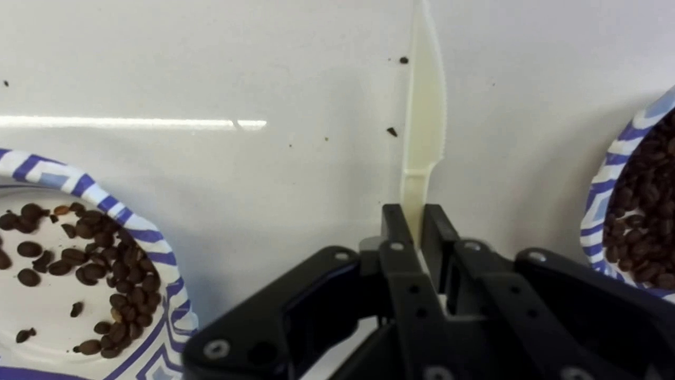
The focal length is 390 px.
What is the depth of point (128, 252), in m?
0.20
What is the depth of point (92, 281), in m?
0.20
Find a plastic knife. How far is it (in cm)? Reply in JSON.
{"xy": [425, 111], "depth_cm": 15.5}
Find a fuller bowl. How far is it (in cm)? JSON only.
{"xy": [603, 195], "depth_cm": 17.3}
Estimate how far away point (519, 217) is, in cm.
21.5
